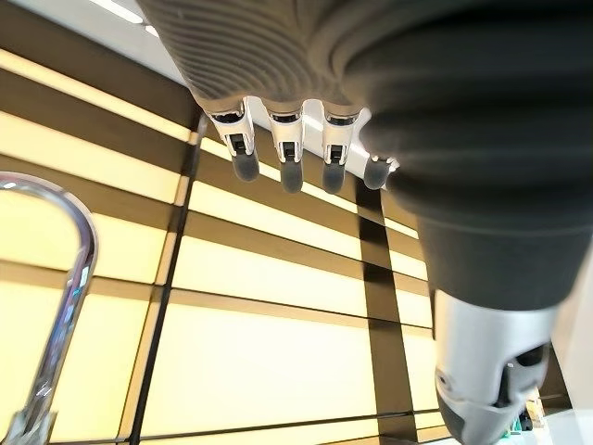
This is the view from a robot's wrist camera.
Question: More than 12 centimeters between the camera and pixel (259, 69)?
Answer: nope

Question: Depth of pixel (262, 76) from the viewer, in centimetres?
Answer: 7.2 centimeters

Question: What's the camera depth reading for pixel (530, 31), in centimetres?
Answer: 4.0 centimeters

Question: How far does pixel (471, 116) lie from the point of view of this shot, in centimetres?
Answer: 4.8 centimeters

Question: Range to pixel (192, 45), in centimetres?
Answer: 6.5 centimeters

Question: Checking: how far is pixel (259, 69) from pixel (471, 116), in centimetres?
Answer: 4.9 centimeters

